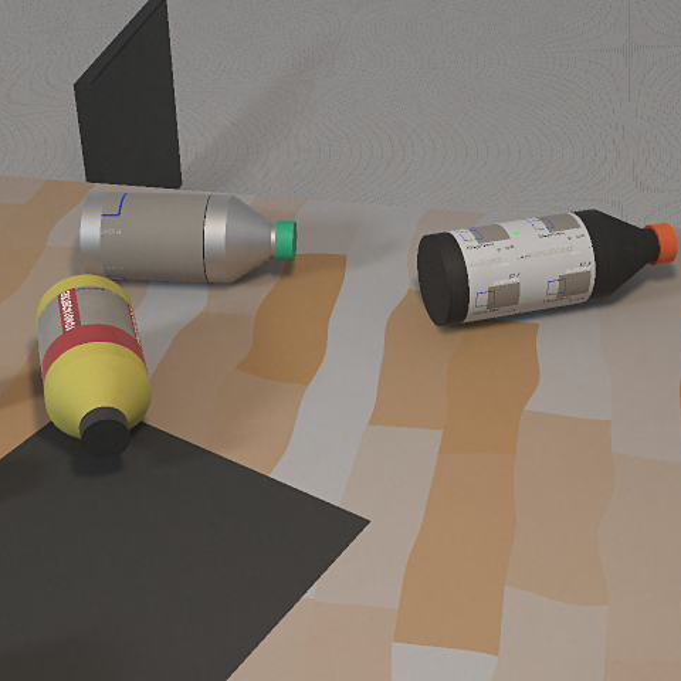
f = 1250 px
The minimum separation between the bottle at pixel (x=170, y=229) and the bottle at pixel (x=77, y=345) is 2.7 in.
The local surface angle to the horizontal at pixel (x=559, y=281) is 84 deg.
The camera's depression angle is 35 deg.
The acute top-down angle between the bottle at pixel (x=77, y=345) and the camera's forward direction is 15 deg.
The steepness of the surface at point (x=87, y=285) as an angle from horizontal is 7 deg.
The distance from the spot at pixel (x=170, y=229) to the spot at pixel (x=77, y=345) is 6.7 in.
